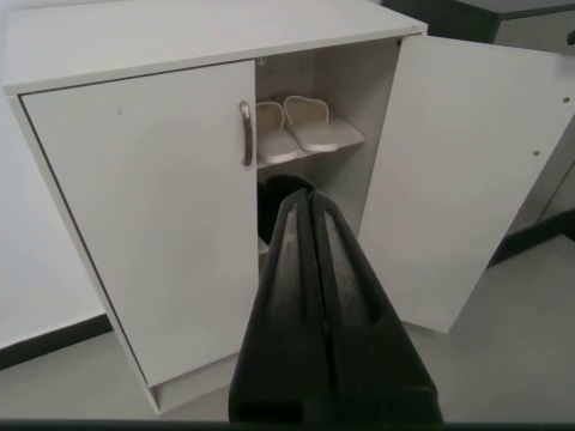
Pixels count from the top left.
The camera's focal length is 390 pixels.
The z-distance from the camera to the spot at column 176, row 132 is 0.513 meters.
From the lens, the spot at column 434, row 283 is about 0.937 meters away.
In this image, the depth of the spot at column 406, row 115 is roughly 0.710 meters.
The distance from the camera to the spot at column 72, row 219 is 0.504 meters.
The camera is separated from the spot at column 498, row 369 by 1.188 meters.
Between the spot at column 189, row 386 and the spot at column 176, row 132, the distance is 0.774 meters.
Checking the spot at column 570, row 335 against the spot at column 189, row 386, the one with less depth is the spot at column 189, row 386.
